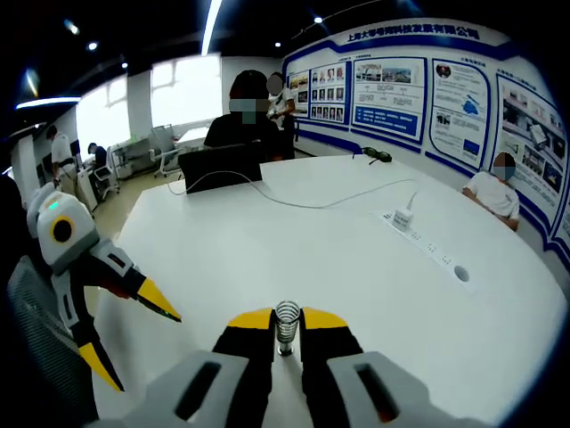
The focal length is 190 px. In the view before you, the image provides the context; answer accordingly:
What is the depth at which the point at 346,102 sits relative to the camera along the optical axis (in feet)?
7.86

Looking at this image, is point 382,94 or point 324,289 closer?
point 324,289

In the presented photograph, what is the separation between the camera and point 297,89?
11.239 ft

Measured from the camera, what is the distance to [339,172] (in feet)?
2.03

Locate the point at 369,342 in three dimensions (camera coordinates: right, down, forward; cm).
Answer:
(9.0, 13.5, 16.1)

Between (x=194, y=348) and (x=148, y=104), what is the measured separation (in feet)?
16.03

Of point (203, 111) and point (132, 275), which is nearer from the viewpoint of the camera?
point (132, 275)

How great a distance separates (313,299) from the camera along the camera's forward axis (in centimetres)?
21.7

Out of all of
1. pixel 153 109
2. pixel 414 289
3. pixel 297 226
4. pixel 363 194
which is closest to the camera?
pixel 414 289

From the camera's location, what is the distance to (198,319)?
7.23 inches

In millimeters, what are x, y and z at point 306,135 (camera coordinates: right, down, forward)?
(397, -1814, 3718)

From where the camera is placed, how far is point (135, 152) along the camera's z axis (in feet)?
9.60

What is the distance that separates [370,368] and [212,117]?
485.7 centimetres

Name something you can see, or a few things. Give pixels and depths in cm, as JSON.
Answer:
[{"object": "spring", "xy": [287, 326], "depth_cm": 11.3}]

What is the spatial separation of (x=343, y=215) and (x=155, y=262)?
37.3cm

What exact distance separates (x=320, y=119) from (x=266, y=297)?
357.5cm

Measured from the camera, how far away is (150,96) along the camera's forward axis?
2669mm

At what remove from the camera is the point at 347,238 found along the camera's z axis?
0.32 meters
